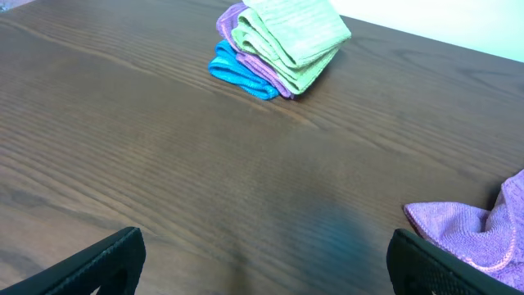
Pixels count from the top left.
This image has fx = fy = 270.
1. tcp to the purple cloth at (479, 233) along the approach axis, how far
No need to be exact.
8cm
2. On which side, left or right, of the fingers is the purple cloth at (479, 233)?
right
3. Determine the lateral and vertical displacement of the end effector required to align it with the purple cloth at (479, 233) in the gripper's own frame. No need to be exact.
right 17cm / down 8cm
